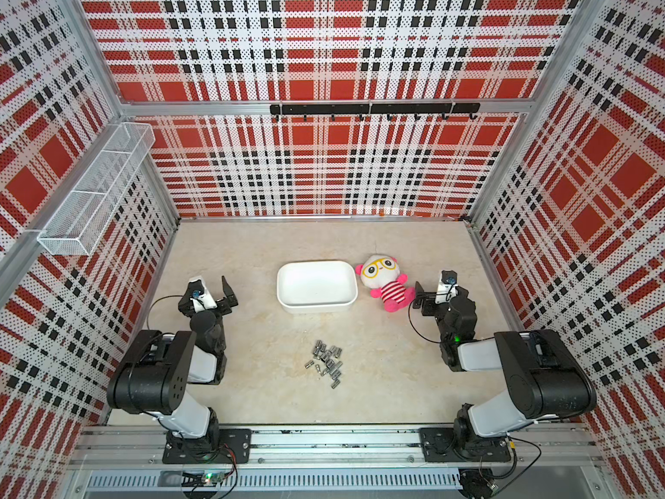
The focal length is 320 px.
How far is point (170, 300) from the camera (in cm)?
102.5
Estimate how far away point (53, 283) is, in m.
0.693
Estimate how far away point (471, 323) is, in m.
0.704
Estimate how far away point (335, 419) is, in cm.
79.1
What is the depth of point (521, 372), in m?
0.471
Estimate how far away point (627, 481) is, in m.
0.675
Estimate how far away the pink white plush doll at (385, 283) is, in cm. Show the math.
Edge pixels: (370, 293), (400, 273)
Physical size ≈ 11.5 cm
Size in pixels = sqrt((400 - 370)^2 + (293 - 273)^2) = 36 px
Depth = focal length * physical size / size in pixels = 320 * 11.5 / 36 = 102.2 cm
